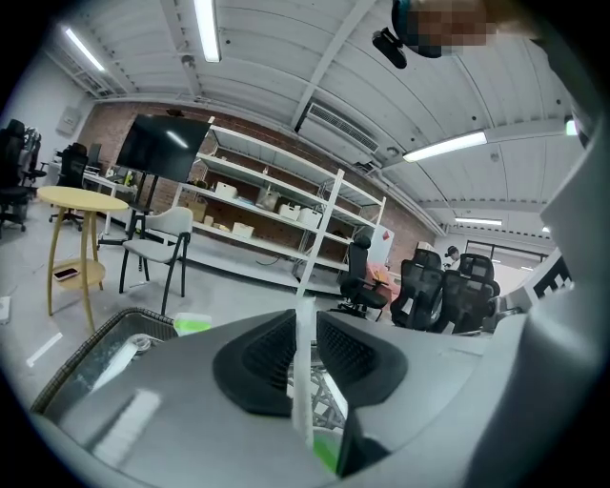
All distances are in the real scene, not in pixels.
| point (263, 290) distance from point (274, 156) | 1.89 metres |
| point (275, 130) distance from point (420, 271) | 2.95 metres |
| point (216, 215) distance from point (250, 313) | 1.62 metres |
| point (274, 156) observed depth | 1.89 metres |
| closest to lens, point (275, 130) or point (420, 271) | point (420, 271) |
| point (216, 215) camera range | 2.08 metres |
